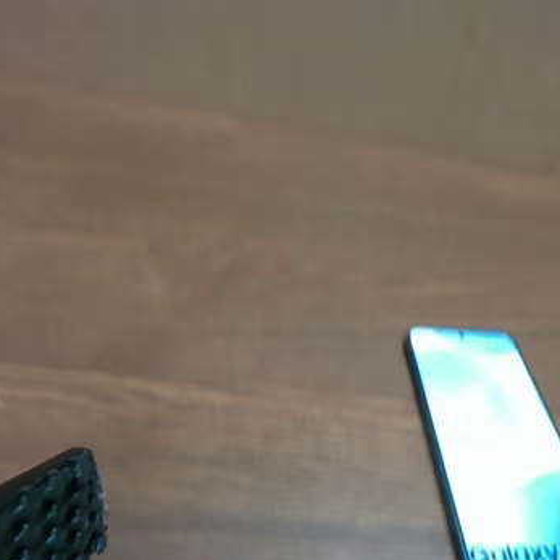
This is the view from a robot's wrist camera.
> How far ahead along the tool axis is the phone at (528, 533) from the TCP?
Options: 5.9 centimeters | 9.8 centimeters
9.8 centimeters
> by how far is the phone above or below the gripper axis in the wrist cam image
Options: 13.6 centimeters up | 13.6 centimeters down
13.6 centimeters down
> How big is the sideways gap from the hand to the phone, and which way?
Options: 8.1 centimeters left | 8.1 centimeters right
8.1 centimeters right
